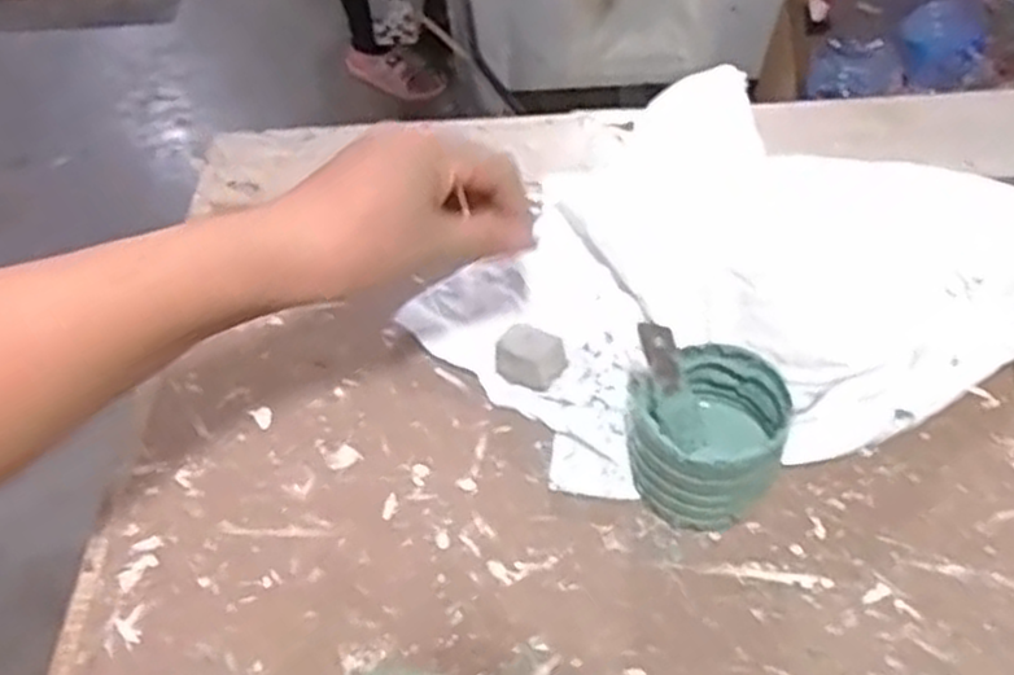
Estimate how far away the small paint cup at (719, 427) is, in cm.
43.1
